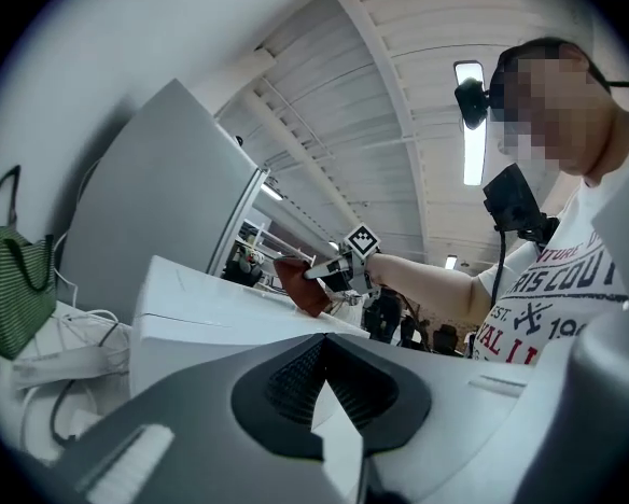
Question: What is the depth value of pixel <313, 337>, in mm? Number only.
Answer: 98

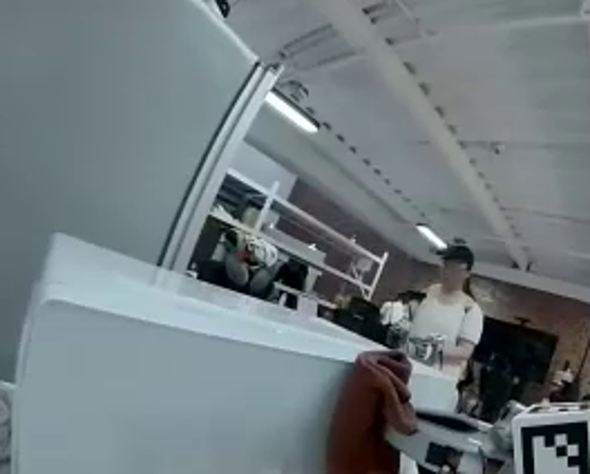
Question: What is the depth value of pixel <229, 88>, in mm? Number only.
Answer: 787

